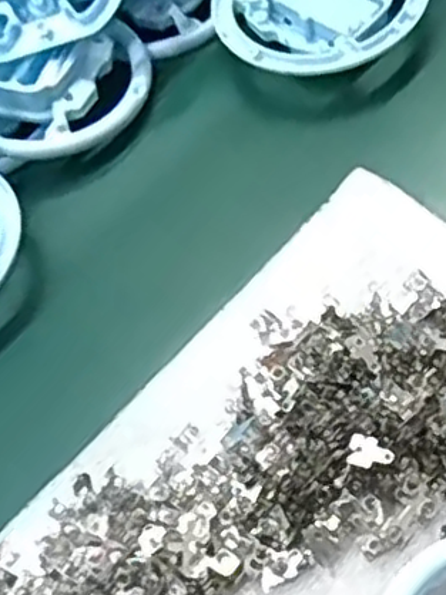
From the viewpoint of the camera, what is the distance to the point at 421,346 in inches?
12.67

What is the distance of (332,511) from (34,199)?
231 mm

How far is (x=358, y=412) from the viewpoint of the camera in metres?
0.31

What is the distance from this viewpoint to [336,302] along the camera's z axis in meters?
0.35

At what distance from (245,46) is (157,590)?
0.885 ft

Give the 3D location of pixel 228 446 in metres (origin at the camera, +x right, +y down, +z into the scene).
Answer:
(0.002, 0.056, 0.325)

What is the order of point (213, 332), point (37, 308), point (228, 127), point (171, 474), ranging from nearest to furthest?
point (171, 474)
point (213, 332)
point (37, 308)
point (228, 127)

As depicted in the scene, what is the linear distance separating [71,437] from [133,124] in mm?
173

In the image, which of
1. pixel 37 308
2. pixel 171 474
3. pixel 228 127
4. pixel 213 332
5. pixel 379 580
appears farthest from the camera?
pixel 228 127

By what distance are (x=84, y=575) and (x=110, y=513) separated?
0.03 m

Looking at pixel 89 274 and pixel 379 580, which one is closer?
pixel 379 580

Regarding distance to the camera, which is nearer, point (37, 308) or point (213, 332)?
point (213, 332)

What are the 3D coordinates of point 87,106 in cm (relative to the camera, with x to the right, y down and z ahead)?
(-6.5, -9.2, 44.8)

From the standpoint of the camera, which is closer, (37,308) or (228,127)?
(37,308)

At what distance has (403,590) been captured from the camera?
0.27 meters

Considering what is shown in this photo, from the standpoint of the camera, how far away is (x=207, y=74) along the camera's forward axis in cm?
47.7

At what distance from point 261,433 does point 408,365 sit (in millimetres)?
60

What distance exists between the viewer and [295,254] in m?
0.37

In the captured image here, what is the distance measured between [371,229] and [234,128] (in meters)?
0.12

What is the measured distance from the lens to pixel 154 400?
355 mm

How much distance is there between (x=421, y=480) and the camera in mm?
299

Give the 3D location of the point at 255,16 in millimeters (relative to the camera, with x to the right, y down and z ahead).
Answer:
(18, -142, 467)

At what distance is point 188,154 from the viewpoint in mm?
453
